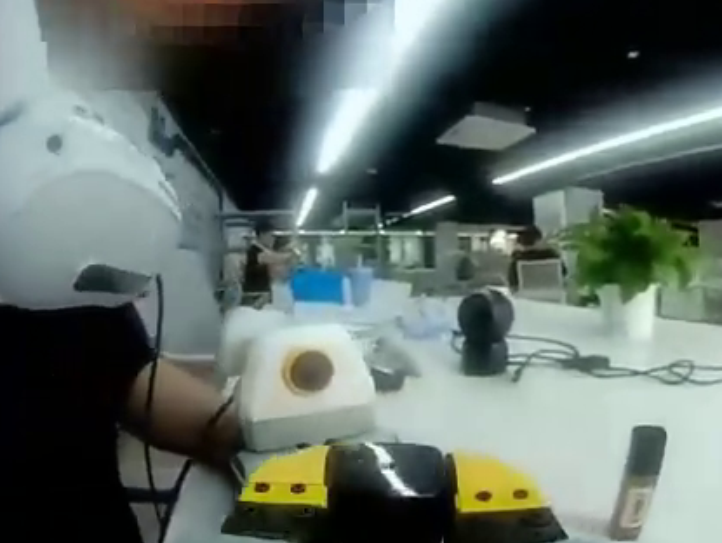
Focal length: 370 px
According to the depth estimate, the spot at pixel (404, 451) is 3.6 inches from the camera.
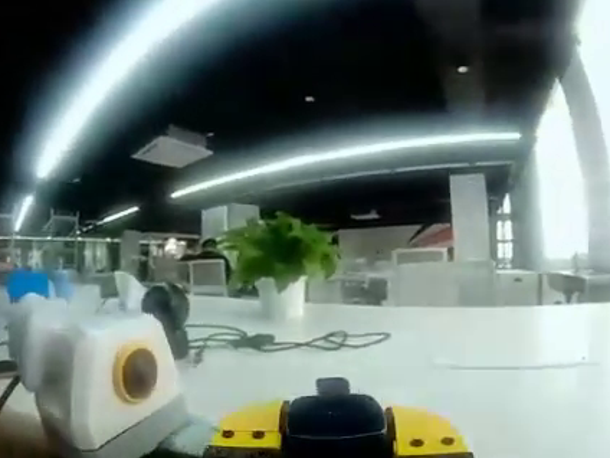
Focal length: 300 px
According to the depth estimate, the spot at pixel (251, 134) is 148.4 inches from the camera.
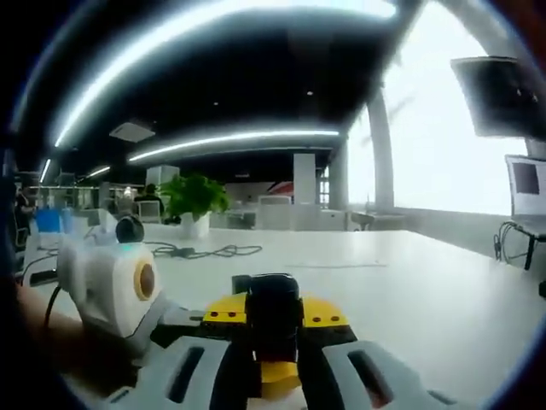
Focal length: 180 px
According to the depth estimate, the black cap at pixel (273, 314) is 3.5 inches from the camera.
